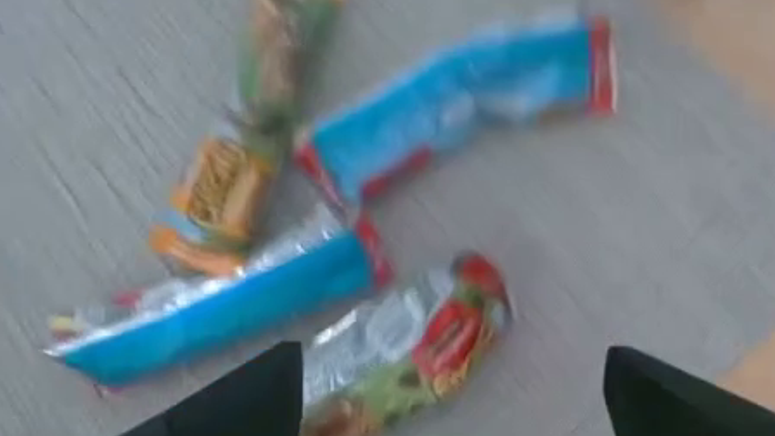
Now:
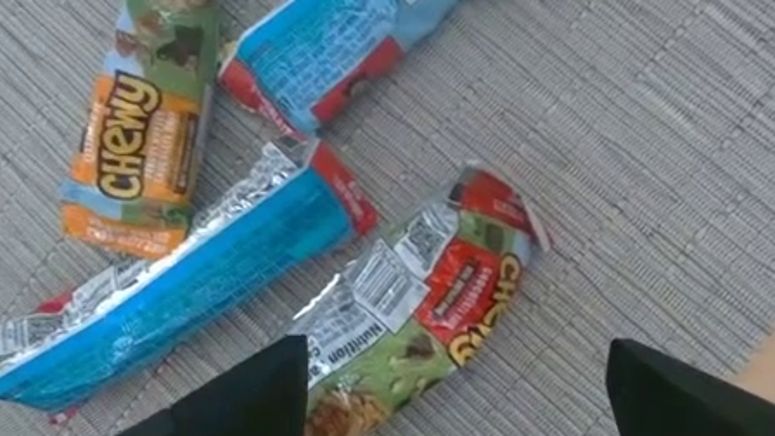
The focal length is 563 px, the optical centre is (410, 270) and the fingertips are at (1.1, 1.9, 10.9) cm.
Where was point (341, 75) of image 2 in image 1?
[385, 166]
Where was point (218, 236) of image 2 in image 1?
[271, 268]
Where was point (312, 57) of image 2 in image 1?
[365, 150]
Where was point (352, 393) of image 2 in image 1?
[353, 404]
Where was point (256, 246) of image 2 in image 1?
[298, 280]
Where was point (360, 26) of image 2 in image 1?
[406, 134]
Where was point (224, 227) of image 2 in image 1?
[276, 262]
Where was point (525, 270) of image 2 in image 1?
[498, 332]
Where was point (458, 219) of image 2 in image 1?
[454, 285]
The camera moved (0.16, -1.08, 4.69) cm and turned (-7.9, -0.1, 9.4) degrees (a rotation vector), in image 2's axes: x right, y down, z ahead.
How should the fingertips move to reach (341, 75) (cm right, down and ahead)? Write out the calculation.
Match in image 1: (385, 166)
Lens distortion: small
With the camera's turn undone = (385, 166) rotated by (7.9, 0.1, -9.4) degrees = (361, 89)
Shift in x = 361 - 341 = 20 px
Pixels from centre = 361 - 410 = -49 px
Depth = (focal length * move right - pixels from centre * move ahead) / shift = (563 * 0.16 - (-49) * 4.69) / 20 = (90.08 - (-229.81)) / 20 = 319.89 / 20 = 16.0 cm
Right of the camera = (x - centre x) * depth / focal length = (341 - 410) * 16.0 / 563 = -2.0 cm
Down from the camera = (y - centre y) * depth / focal length = (75 - 270) * 16.0 / 563 = -5.5 cm
Offset = (right, down, depth) - fingertips = (-2.0, -5.5, 16.0) - (1.1, 1.9, 10.9) = (-3.1, -7.4, 5.1) cm
If I closed now, would that point be between the fingertips? no
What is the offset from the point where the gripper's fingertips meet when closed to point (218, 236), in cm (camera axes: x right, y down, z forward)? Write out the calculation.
Match in image 1: (271, 268)
Lens distortion: small
With the camera's turn undone = (271, 268) rotated by (7.9, 0.1, -9.4) degrees = (266, 213)
Shift in x = 266 - 218 = 48 px
Pixels from centre = 266 - 410 = -144 px
Depth = (focal length * move right - pixels from centre * move ahead) / shift = (563 * 0.16 - (-144) * 4.69) / 48 = (90.08 - (-675.36)) / 48 = 765.44 / 48 = 15.9 cm
Right of the camera = (x - centre x) * depth / focal length = (218 - 410) * 15.9 / 563 = -5.4 cm
Down from the camera = (y - centre y) * depth / focal length = (236 - 270) * 15.9 / 563 = -1.0 cm
Offset = (right, down, depth) - fingertips = (-5.4, -1.0, 15.9) - (1.1, 1.9, 10.9) = (-6.5, -2.9, 5.0) cm
If I closed now, would that point be between the fingertips? no
